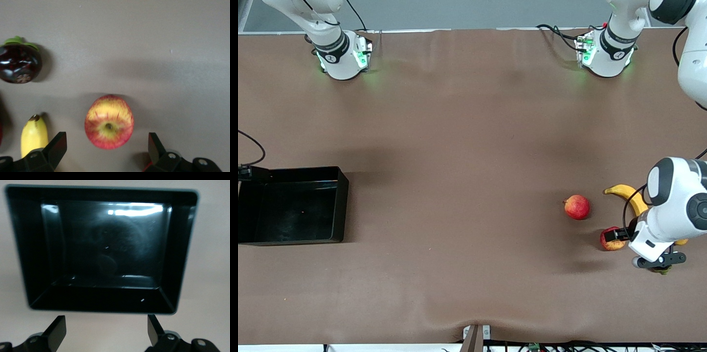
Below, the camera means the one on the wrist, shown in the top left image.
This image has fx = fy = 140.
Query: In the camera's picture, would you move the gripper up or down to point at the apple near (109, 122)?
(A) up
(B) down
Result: A
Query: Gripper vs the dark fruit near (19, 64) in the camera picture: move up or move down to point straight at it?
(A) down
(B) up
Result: B
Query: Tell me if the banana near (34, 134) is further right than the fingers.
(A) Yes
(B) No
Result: B
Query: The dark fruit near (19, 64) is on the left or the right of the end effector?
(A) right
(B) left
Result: B
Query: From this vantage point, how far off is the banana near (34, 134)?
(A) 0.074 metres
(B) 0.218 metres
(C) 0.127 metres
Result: B
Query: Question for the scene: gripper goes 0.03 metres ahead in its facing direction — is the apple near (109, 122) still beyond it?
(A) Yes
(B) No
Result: B
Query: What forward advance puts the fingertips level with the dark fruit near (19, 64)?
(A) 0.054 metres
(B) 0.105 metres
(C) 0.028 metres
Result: C
